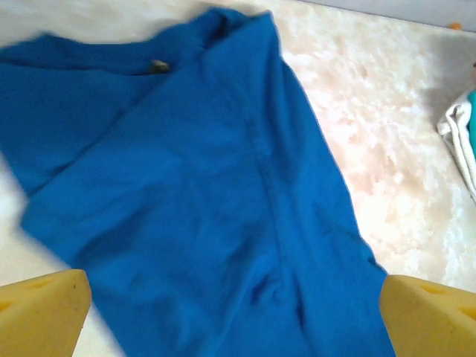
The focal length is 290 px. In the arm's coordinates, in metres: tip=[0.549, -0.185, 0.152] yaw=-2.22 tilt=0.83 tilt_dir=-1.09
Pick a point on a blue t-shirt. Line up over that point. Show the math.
Blue t-shirt: pixel (186, 184)
Spot straight below the gripper: (162, 274)
Gap right in the image ~ 0.013 m
Gap up in the image ~ 0.064 m
Image right, in the arm's axes = (cos(yaw), sin(yaw)) = (cos(-2.22), sin(-2.22)) = (-0.605, -0.797)
Image up, in the arm's axes = (-sin(yaw), cos(yaw)) = (0.797, -0.605)
Move = gap right * image right + gap up * image up = 0.013 * (-0.605, -0.797) + 0.064 * (0.797, -0.605) = (0.043, -0.049) m
Goal = tip + move = (0.549, -0.185) + (0.043, -0.049) = (0.592, -0.234) m
Distance to move = sqrt(0.043**2 + (-0.049)**2) = 0.065 m
Lined up before the move (within 0.02 m)? 0.065 >= 0.02, so no
